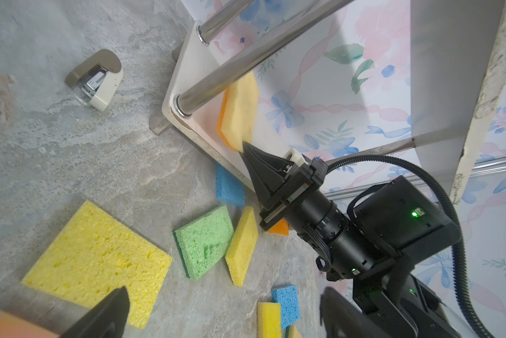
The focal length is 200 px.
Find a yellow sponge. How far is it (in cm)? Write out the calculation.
Position in the image: (98, 257)
Opposite edges: (53, 241), (161, 285)
Size in the image = sqrt((161 - 53)^2 + (285 - 241)^2) = 117 px
Actual size ≈ 11.8 cm
Distance = focal length * actual size / size in the image = 200 * 11.8 / 117 = 20.2 cm
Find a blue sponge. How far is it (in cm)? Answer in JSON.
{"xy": [285, 295], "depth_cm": 48.9}
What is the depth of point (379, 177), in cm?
81.4
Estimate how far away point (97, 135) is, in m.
0.235
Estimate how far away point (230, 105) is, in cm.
24.5
